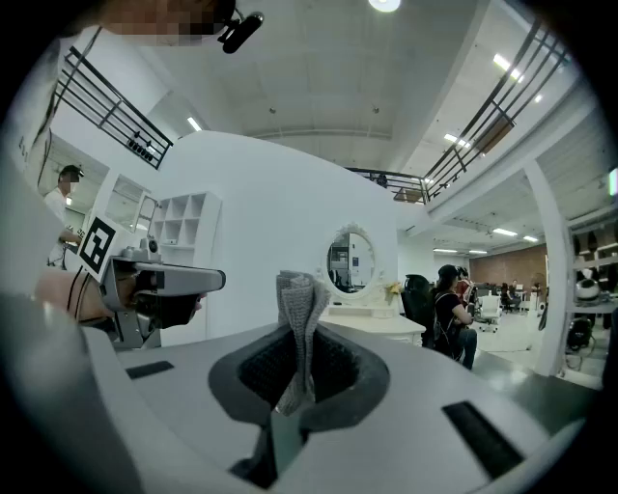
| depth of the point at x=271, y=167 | 64.4 inches |
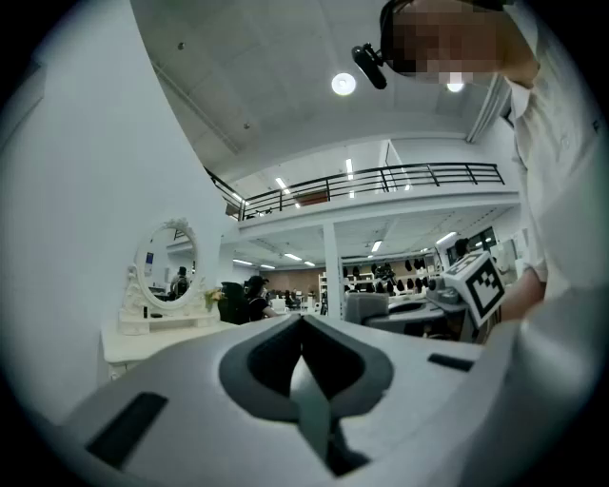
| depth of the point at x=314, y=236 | 168.2 inches |
